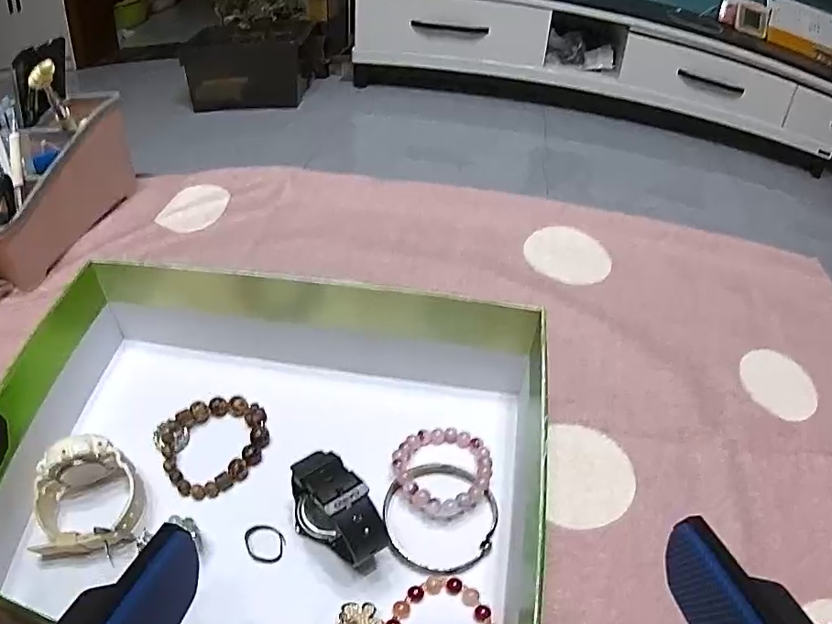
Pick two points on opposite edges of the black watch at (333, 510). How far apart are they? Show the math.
True size ≈ 5.3 cm
Endpoints: (291, 468), (376, 553)
Apparent size = √((376 - 291)² + (553 - 468)²) = 120 px
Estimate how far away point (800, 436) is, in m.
0.332
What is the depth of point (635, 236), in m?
0.464
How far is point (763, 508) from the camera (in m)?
0.296
